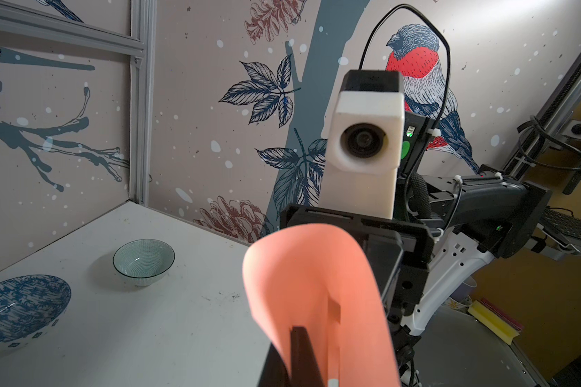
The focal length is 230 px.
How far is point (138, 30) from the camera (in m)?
0.585
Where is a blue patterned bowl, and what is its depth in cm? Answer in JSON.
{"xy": [18, 300], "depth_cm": 39.2}
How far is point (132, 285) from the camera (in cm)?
50.8
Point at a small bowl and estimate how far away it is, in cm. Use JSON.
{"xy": [144, 258], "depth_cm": 54.2}
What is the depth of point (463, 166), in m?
0.651
